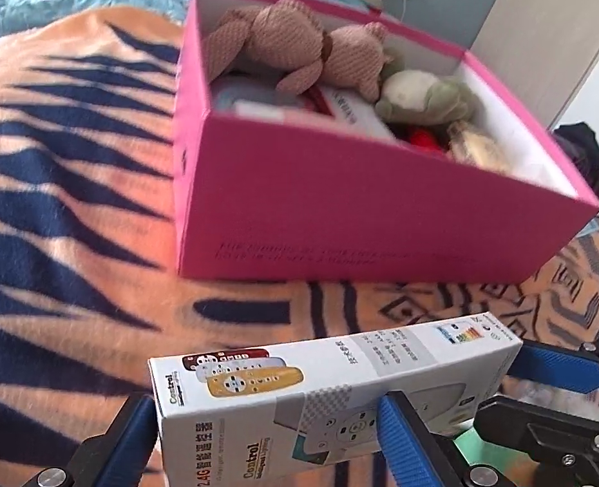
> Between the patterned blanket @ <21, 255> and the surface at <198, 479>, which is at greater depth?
The patterned blanket @ <21, 255>.
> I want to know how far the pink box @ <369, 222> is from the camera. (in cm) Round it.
21 cm.
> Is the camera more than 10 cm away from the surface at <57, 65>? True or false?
True.
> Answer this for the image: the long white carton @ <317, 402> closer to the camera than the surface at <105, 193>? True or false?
True.
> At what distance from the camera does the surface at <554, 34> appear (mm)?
1566 mm.
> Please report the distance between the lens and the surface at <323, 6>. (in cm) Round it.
33 cm.
